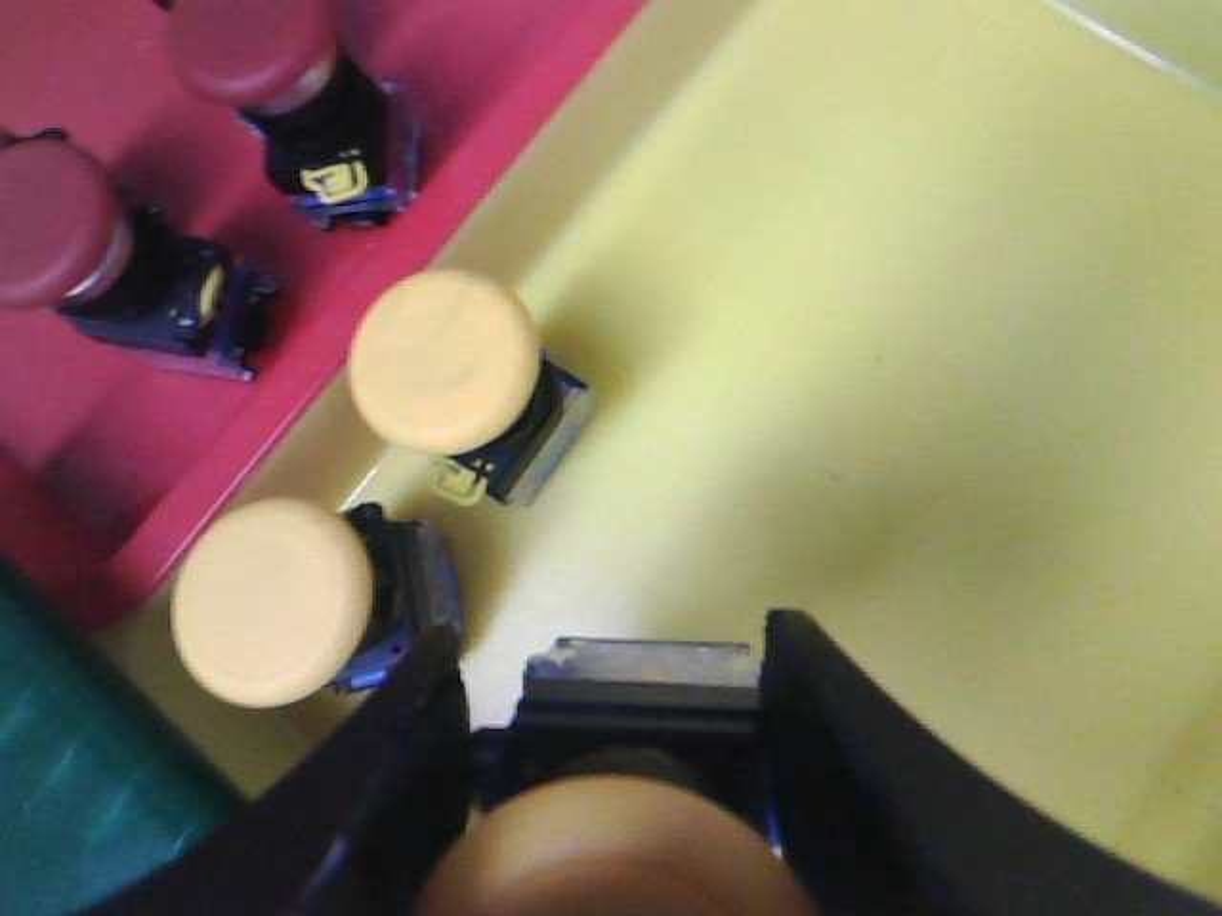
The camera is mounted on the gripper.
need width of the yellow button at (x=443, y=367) 3.8 centimetres
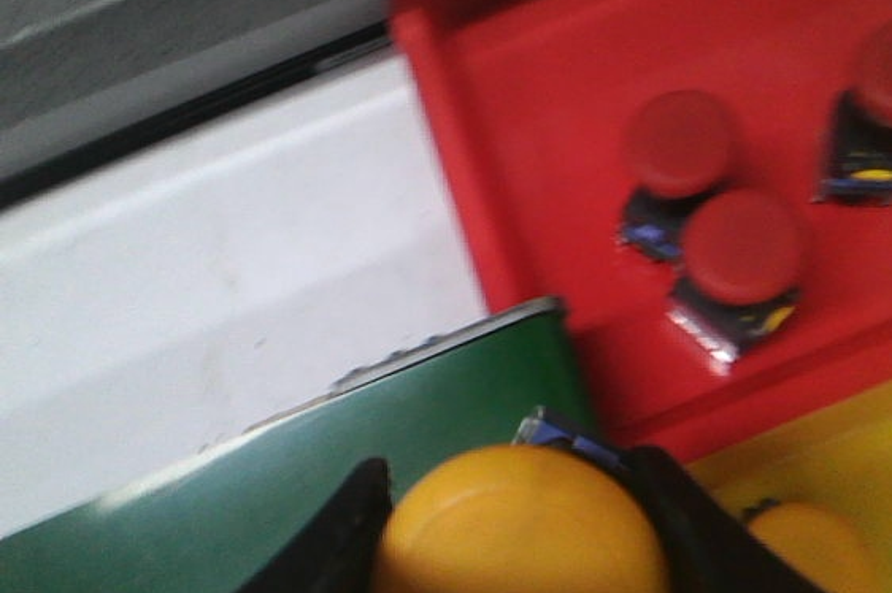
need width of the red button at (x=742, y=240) 3.7 centimetres
